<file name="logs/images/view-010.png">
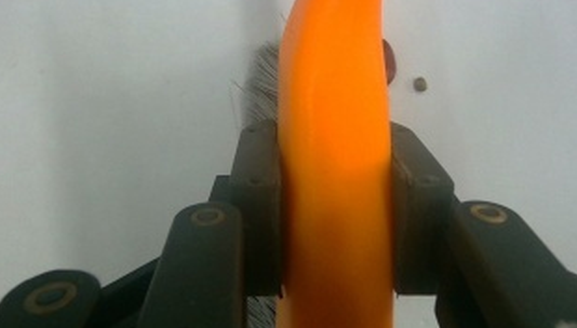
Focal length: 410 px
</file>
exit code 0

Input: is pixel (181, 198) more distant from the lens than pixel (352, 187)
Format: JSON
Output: {"estimate": true}
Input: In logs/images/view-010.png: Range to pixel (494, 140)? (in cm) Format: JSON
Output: {"estimate_cm": 15.2}
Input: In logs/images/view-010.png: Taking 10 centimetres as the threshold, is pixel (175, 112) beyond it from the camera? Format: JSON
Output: {"estimate": true}
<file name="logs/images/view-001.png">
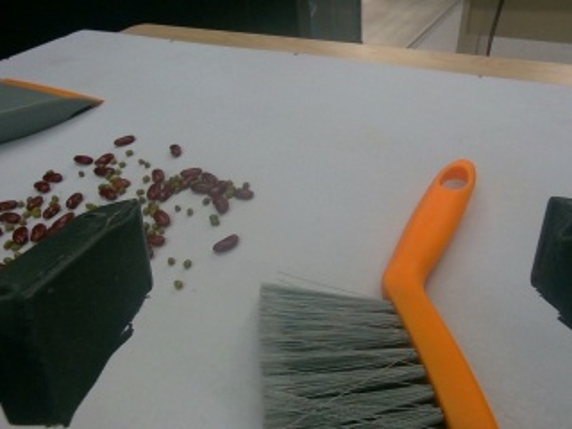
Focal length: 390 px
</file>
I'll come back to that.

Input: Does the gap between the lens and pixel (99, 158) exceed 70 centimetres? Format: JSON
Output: {"estimate": false}
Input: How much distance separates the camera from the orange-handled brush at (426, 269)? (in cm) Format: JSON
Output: {"estimate_cm": 18.3}
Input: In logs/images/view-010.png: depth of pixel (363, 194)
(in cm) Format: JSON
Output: {"estimate_cm": 8.2}
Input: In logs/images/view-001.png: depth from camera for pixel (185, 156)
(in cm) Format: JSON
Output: {"estimate_cm": 31.1}
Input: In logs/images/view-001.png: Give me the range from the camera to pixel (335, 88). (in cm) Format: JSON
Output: {"estimate_cm": 36.9}
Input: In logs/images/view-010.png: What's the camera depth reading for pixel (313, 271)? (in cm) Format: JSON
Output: {"estimate_cm": 8.2}
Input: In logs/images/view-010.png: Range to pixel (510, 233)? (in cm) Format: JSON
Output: {"estimate_cm": 6.8}
